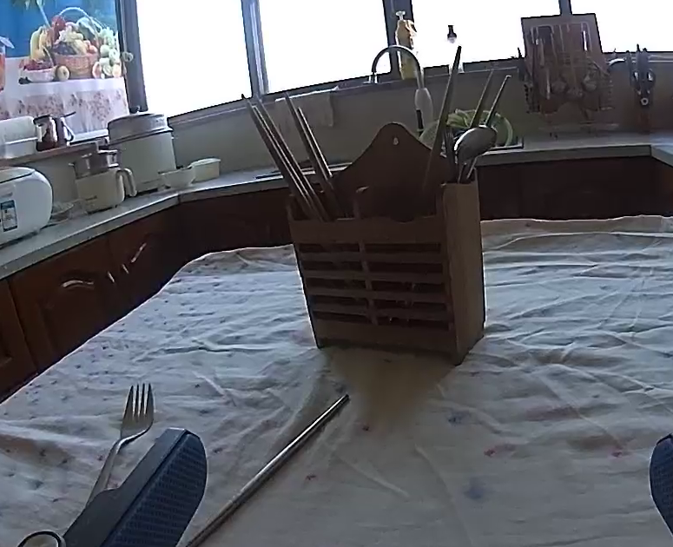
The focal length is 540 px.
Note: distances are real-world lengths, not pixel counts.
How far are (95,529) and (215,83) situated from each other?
250.9 cm

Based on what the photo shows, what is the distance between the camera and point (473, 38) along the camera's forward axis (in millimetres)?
1913

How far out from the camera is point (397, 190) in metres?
0.448

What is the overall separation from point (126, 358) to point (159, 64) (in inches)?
89.88

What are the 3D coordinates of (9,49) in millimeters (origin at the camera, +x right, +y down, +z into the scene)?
(-1326, -856, 1685)

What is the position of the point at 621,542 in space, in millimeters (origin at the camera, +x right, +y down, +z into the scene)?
(127, 126, 198)

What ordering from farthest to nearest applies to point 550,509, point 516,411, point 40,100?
point 40,100 > point 516,411 > point 550,509

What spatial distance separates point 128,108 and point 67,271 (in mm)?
1462

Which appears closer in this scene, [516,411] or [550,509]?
[550,509]

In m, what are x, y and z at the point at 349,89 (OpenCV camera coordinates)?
(0.035, -0.699, 1.963)

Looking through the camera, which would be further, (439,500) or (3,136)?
(3,136)

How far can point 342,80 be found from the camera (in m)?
2.121

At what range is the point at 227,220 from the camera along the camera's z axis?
166.3 cm

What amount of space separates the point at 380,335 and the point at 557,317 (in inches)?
6.27

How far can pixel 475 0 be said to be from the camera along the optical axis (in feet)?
6.152

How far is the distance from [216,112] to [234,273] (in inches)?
64.89

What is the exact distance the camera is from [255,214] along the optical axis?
1.624m

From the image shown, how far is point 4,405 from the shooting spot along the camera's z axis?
0.459m

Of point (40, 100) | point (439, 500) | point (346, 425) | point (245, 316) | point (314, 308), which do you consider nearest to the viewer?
point (439, 500)

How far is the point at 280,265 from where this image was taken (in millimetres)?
766

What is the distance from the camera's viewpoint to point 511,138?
1521 mm

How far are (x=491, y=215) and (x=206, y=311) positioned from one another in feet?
3.187

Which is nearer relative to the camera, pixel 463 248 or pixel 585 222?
pixel 463 248
